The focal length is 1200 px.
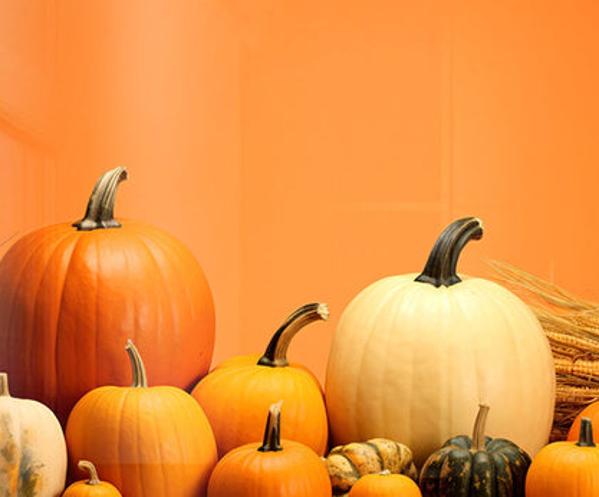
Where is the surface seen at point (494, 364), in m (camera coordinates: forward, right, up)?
(1.31, 0.21, -0.13)

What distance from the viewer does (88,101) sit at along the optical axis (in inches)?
52.2

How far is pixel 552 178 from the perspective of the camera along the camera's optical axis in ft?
4.38

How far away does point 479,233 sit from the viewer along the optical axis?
1327 mm

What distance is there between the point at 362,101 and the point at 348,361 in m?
0.29

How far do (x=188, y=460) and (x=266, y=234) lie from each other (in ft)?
0.86

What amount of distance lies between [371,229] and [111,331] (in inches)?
12.1

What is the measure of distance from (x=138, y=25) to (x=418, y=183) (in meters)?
0.35

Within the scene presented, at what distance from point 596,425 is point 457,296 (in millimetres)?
209

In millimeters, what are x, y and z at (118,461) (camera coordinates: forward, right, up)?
(1287, -197, -232)

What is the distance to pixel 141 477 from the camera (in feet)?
4.22

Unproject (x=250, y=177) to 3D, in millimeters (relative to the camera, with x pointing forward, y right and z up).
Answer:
(1328, -54, 77)

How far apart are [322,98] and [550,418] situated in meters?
0.43

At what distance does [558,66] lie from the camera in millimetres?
1345

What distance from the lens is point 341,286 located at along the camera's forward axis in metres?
1.32

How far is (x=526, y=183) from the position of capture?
1332mm

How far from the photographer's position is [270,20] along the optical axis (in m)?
1.34

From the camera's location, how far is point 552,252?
4.35ft
